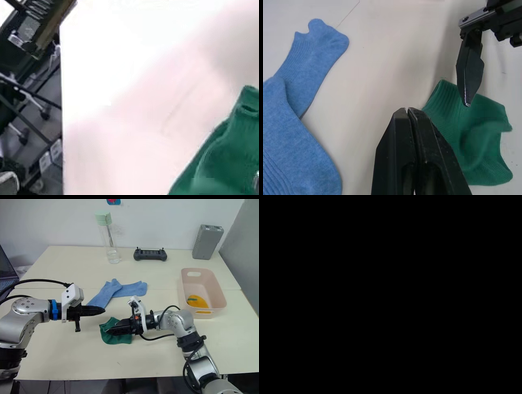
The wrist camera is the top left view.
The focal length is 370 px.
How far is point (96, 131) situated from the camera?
337mm

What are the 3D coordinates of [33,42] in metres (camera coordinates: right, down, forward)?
(-0.040, -0.022, 0.154)

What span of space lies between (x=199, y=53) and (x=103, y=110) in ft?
0.354

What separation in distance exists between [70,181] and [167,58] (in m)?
0.134

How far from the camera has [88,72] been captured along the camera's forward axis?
1.384 ft

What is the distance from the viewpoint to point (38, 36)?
154 mm

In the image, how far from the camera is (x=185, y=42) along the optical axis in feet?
1.015

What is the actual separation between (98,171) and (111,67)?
0.128 metres

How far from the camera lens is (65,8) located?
6.27 inches

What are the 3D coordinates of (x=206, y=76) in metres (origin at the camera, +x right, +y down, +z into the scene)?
(0.053, -0.014, 0.266)

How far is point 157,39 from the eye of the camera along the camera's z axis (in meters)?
0.346

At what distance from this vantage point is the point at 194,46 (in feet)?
0.978

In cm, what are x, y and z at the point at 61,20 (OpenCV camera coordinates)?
(-2.9, -3.2, 16.0)

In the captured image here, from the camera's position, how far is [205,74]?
0.268 metres

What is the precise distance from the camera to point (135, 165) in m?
0.267
